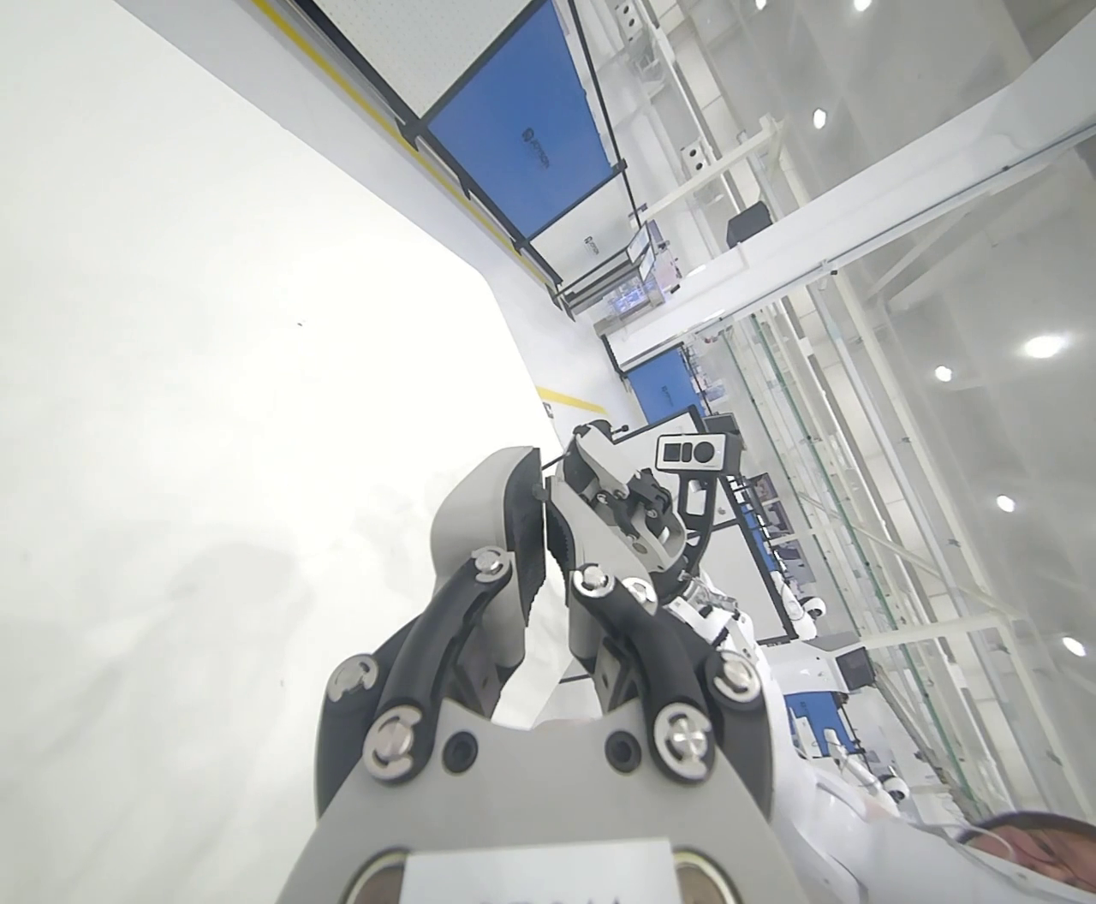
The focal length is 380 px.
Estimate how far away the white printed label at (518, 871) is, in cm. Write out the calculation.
True span ≈ 3.3 cm
Opposite edges: (405, 871), (674, 871)
Span in the image = 674 - 405 = 269 px
Distance from the camera = focal length · true span / span in the image = 380 · 3.3 / 269 = 4.7 cm
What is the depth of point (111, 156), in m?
0.202
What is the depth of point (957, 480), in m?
3.225
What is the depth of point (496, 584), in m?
0.088
